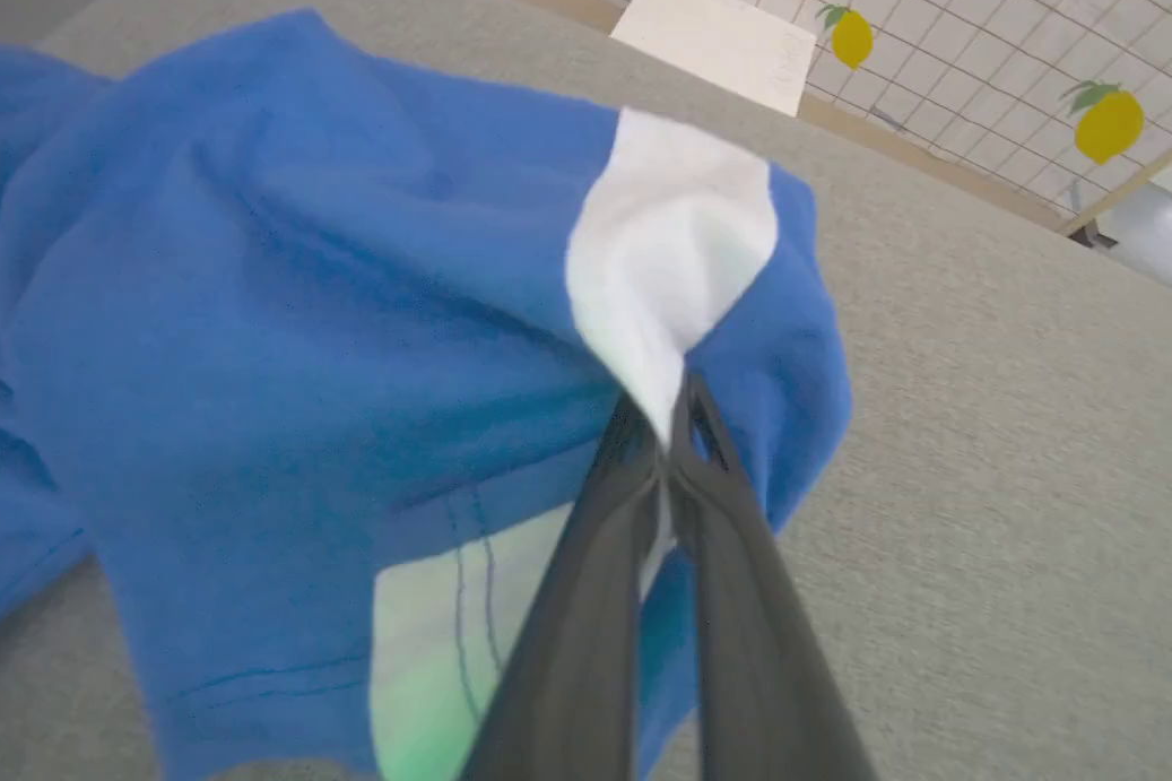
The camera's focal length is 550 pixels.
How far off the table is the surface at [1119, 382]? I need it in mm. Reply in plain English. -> The surface at [1119, 382] is 0 millimeters above the table.
